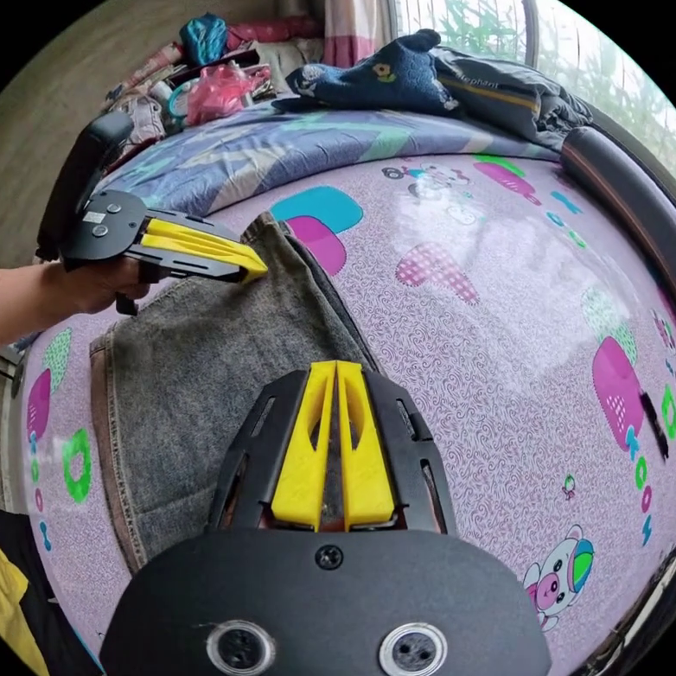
Between the spot at (200, 258) and the spot at (158, 194), which is further from where the shot was taken?
Answer: The spot at (158, 194).
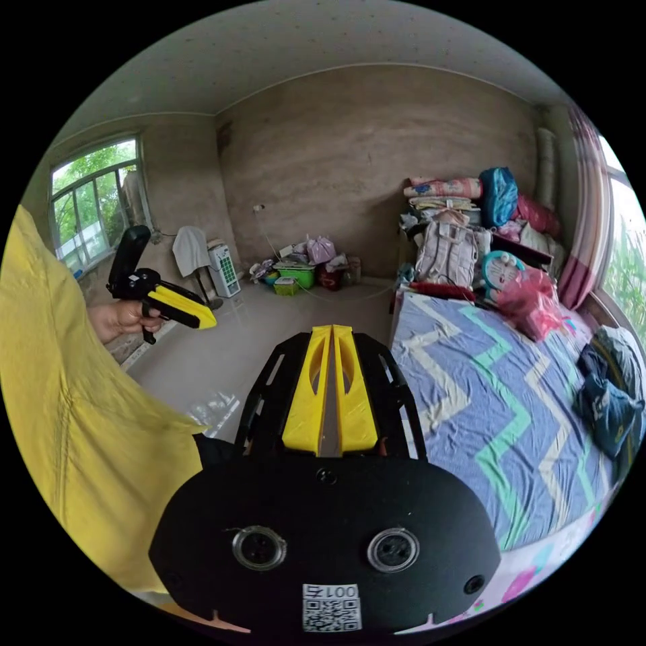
Between the spot at (336, 294) and the spot at (262, 244), which is further from where the shot was taken?
Answer: The spot at (262, 244).
